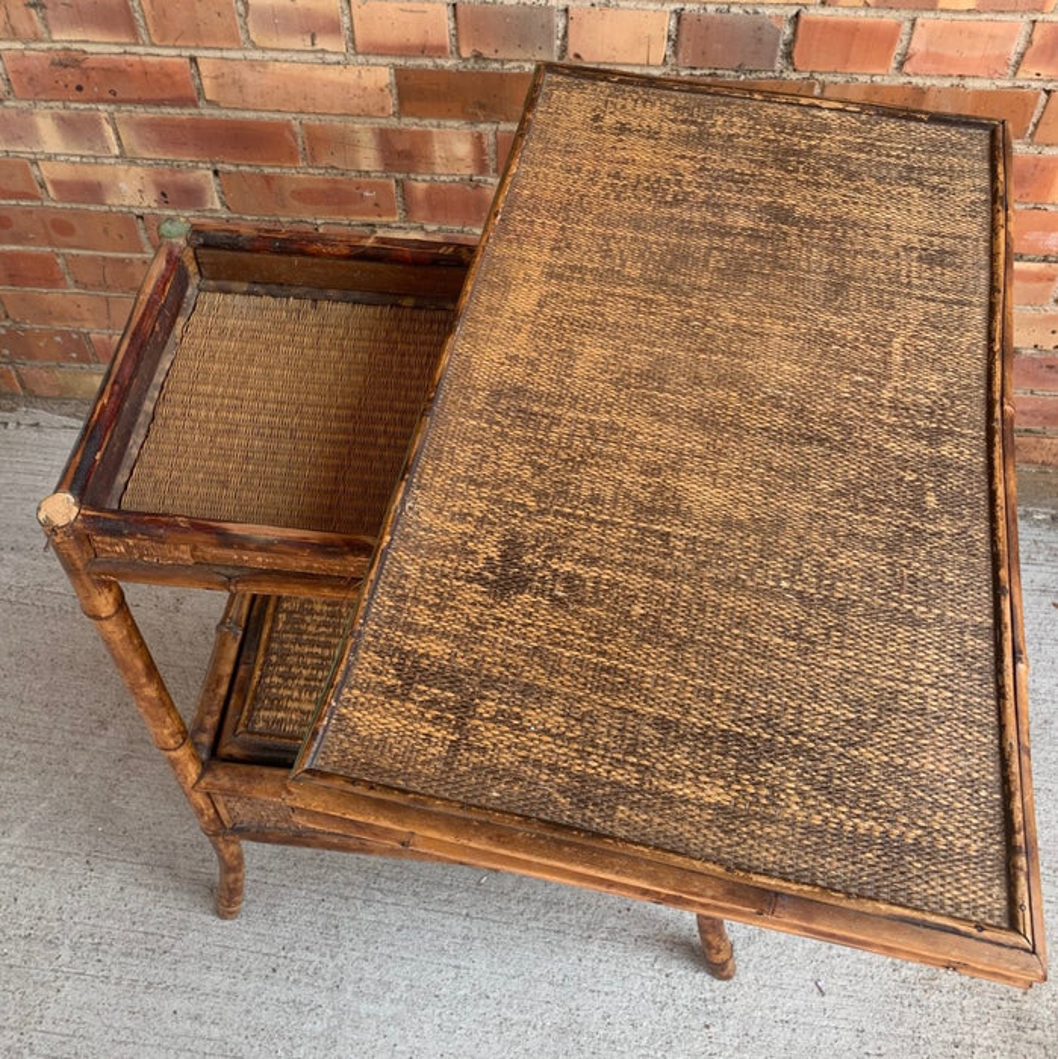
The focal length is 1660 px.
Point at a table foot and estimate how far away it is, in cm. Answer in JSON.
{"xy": [229, 876], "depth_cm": 178.4}
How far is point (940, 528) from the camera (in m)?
1.28
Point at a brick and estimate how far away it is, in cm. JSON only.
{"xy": [948, 100], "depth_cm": 177.9}
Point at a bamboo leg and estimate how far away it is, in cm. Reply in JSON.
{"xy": [141, 684], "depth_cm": 154.7}
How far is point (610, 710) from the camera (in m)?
1.20
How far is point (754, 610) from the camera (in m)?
1.23
